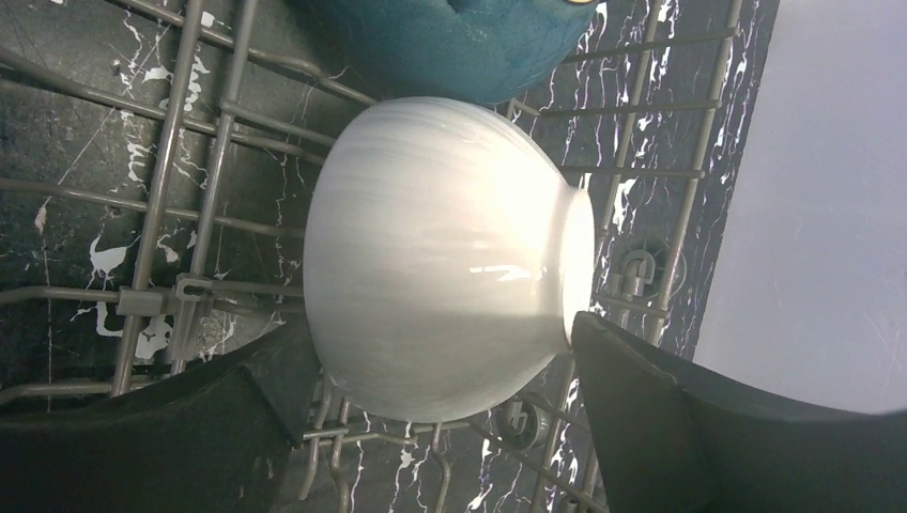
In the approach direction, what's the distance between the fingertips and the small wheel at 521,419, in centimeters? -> Depth-wise, along the approach, the small wheel at 521,419 lies in front of the fingers by 0.9 centimetres.
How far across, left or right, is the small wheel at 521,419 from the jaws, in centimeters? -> With respect to the gripper tips, the lateral displacement of the small wheel at 521,419 is 3.7 centimetres to the right.
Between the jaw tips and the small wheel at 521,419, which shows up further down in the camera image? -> In the camera image, the small wheel at 521,419 appears further down.
